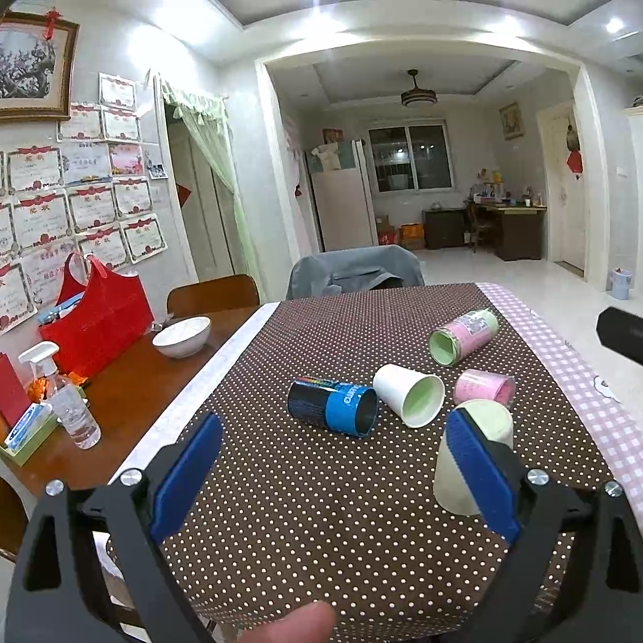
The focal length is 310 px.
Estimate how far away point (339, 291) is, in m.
1.100
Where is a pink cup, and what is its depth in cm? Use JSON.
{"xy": [474, 385], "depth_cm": 35.3}
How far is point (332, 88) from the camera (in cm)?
323.0
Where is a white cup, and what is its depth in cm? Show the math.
Location: (416, 396)
Opposite edges: (391, 408), (426, 374)
Span in the image = √((426 − 391)² + (408 − 374)²) = 49 px
Physical span ≈ 6.3 cm
Distance from the camera = focal length × physical span / span in the image = 310 × 6.3 / 49 = 39.9 cm
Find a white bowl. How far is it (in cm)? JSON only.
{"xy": [182, 344], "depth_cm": 67.4}
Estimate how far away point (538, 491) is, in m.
0.058
